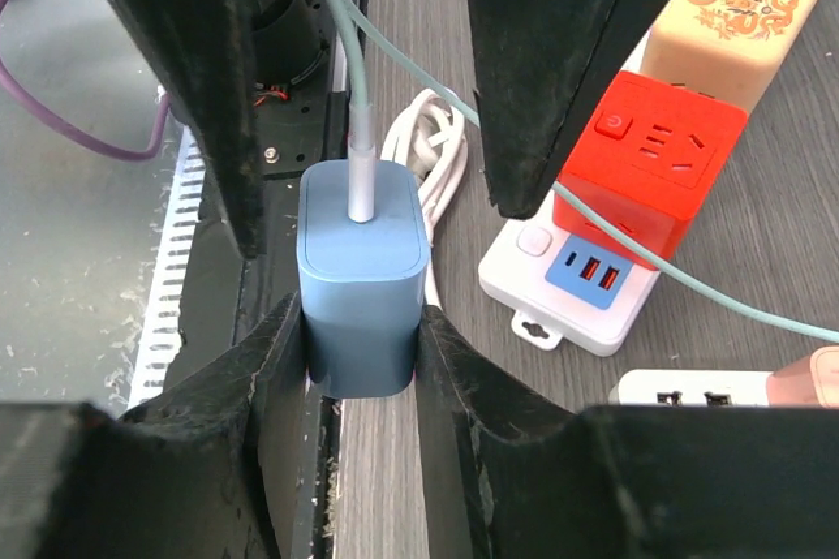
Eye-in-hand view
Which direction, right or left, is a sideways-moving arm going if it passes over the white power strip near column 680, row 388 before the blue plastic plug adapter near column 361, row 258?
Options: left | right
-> left
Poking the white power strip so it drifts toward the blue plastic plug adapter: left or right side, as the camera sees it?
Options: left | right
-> right
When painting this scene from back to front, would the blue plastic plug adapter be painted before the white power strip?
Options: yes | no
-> no
